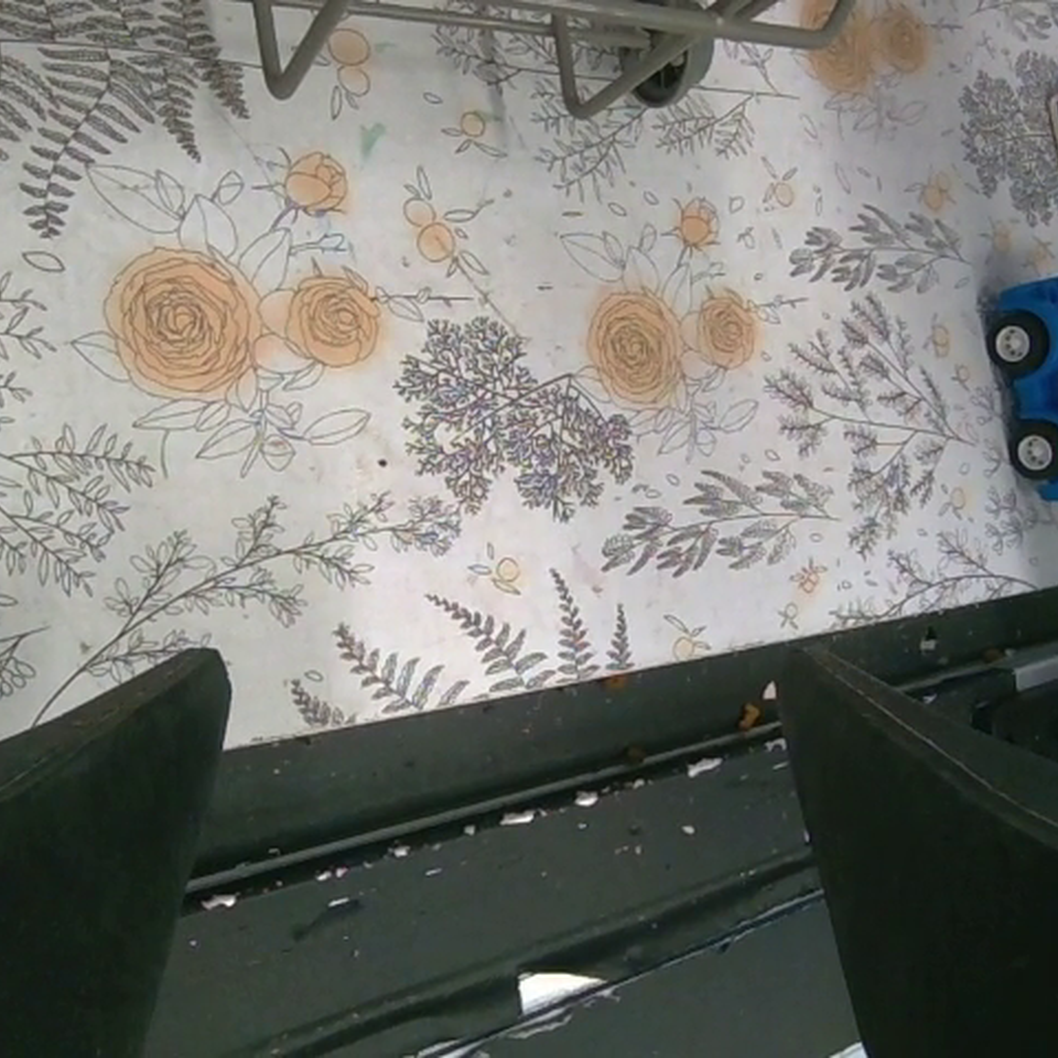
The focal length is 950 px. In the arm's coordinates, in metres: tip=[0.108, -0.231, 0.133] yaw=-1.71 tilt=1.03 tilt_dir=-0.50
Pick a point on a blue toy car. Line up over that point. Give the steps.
Blue toy car: pixel (1052, 336)
Going straight down, the gripper lands at: (280, 630)
Offset right in the picture ~ 0.311 m
Offset up in the picture ~ 0.116 m
Picture right, in the arm's axes = (cos(yaw), sin(yaw)) = (cos(-1.71), sin(-1.71)) = (-0.139, -0.990)
Picture up, in the arm's axes = (-sin(yaw), cos(yaw)) = (0.990, -0.139)
Move = offset right * picture right + offset up * picture up = 0.311 * (-0.139, -0.990) + 0.116 * (0.990, -0.139) = (0.072, -0.324) m
Target = tip + move = (0.108, -0.231) + (0.072, -0.324) = (0.180, -0.555) m
Distance to move = sqrt(0.072**2 + (-0.324)**2) = 0.332 m
Lined up already (within 0.02 m)? 0.332 >= 0.02, so no
